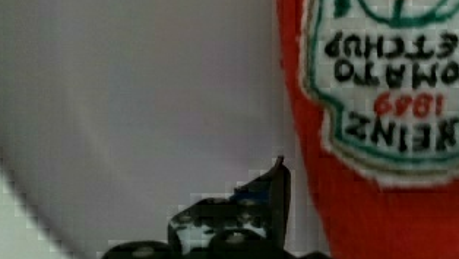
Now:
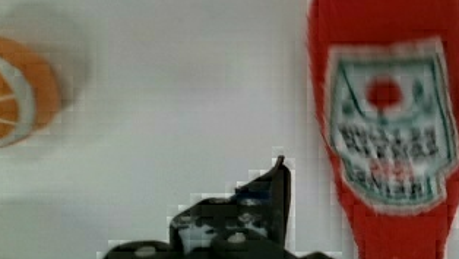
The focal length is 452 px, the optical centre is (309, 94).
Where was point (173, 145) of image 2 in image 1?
out of view
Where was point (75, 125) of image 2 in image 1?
out of view
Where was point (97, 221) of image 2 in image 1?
out of view
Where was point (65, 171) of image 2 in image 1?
out of view
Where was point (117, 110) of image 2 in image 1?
out of view
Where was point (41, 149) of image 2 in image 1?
out of view
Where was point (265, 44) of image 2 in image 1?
out of view
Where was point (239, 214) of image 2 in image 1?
on the gripper
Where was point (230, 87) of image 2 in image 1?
out of view
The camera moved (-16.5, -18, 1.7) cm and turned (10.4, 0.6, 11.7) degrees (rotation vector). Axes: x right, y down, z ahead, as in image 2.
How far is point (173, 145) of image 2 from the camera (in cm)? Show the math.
Same point in image 1: out of view, so can't triangulate
Estimated depth ≈ 24.3 cm
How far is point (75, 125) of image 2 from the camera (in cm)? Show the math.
Same point in image 1: out of view, so can't triangulate
Estimated depth ≈ 24.5 cm
